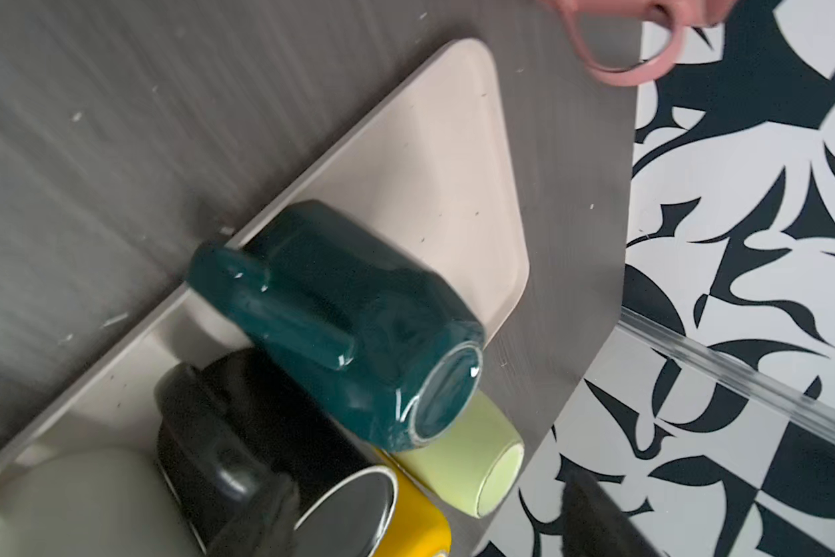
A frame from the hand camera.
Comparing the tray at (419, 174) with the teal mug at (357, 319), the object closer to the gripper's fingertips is the teal mug.
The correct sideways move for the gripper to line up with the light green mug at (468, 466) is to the right.
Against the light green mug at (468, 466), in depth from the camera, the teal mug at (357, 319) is closer.
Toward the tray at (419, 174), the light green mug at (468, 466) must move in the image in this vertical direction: up.
